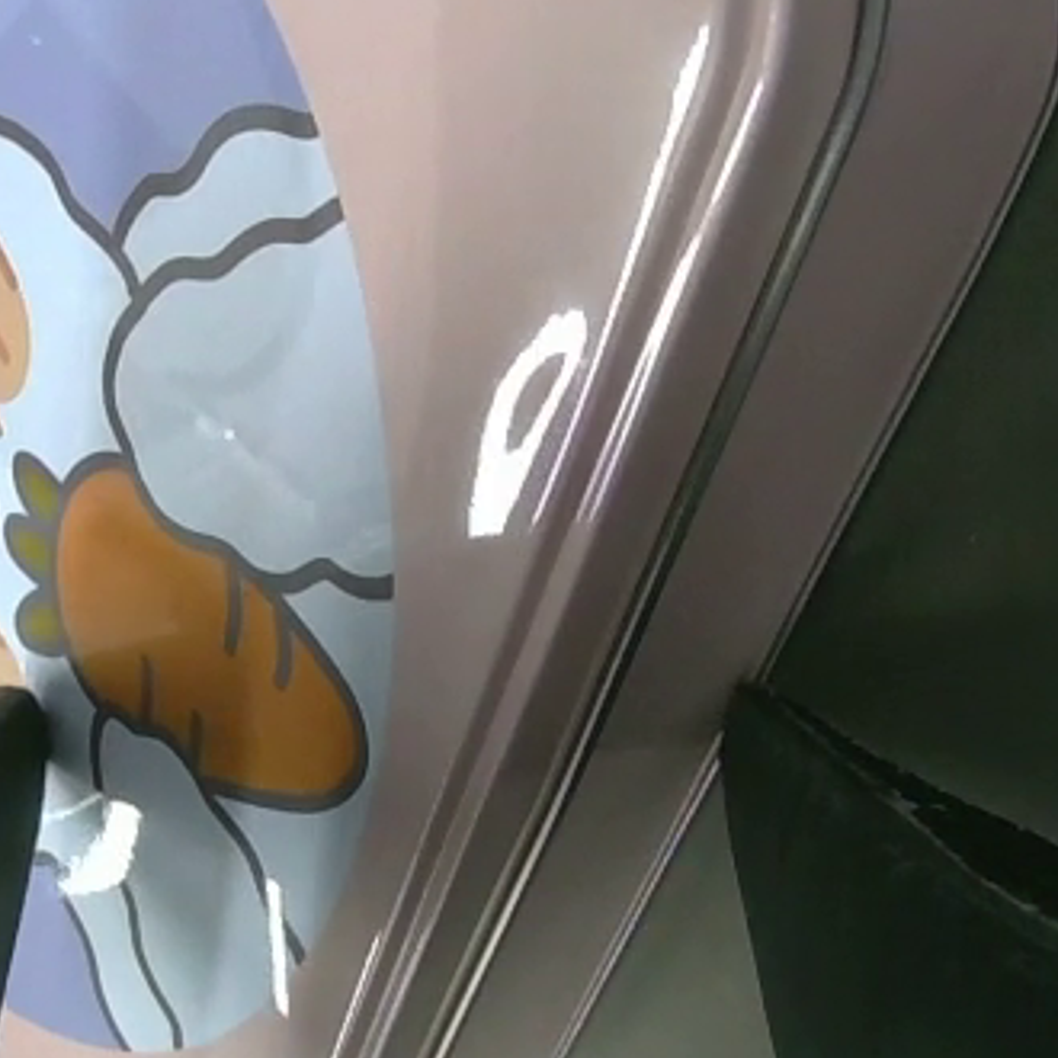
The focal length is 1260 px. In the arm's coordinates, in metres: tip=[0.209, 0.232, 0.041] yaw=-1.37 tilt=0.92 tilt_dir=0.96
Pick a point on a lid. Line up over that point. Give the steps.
Lid: pixel (219, 209)
Going straight down, the gripper lands at: (385, 713)
Error right in the picture ≈ 0.012 m (as if seen from straight overhead; perspective puts the point's pixel left of the landing spot)
Error up in the picture ≈ 0.057 m
Picture right, in the arm's axes = (cos(yaw), sin(yaw)) = (cos(-1.37), sin(-1.37)) = (0.199, -0.980)
Picture up, in the arm's axes = (-sin(yaw), cos(yaw)) = (0.980, 0.199)
Move = error right × picture right + error up × picture up = 0.012 × (0.199, -0.980) + 0.057 × (0.980, 0.199) = (0.058, 0.000) m
Goal = tip + move = (0.209, 0.232) + (0.058, 0.000) = (0.267, 0.232) m
Distance to move = √(0.058² + 0.000²) = 0.058 m
Lined up before moving (within 0.02 m)? 0.058 ≥ 0.02, so no
